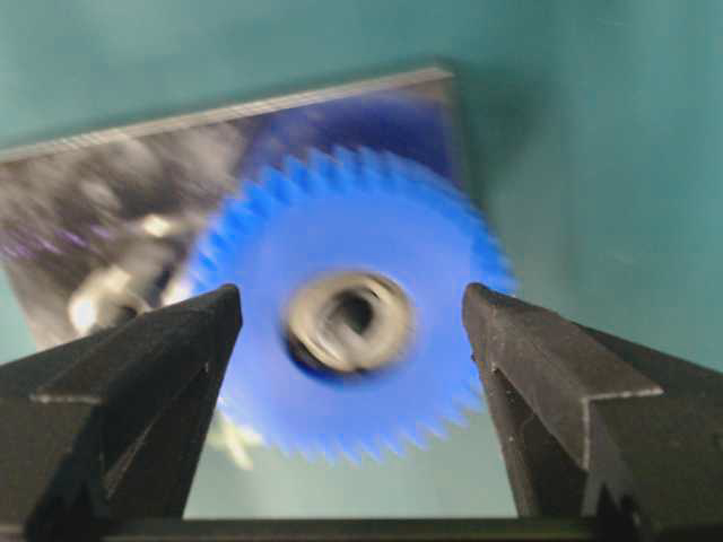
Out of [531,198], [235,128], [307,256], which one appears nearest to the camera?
[307,256]

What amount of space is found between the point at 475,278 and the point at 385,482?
0.492 ft

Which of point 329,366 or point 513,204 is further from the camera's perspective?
point 513,204

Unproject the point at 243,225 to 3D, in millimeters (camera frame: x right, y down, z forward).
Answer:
(-27, -13, 173)

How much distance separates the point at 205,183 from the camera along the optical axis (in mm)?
214

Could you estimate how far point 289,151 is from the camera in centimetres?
20.9

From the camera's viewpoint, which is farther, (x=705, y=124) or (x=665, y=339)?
(x=665, y=339)

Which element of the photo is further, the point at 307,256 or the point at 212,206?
the point at 212,206

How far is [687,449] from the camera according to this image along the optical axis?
0.078m

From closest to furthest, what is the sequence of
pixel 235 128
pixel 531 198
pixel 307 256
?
pixel 307 256 → pixel 235 128 → pixel 531 198

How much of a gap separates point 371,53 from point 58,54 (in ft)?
0.310

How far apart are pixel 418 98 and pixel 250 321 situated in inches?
3.07

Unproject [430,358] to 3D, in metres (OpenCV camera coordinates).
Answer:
(0.019, 0.019, 0.185)

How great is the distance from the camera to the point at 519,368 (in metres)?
0.129

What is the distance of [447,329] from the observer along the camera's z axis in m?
0.182

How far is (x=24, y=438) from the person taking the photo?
8.1 centimetres

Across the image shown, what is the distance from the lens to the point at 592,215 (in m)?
0.236

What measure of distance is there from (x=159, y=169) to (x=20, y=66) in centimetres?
5.7

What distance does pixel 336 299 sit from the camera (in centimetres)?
17.9

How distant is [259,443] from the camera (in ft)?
0.959

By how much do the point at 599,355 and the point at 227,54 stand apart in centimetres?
15.6

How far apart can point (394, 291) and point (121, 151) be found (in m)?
0.092

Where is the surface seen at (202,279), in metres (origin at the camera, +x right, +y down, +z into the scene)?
(-0.037, -0.001, 0.175)
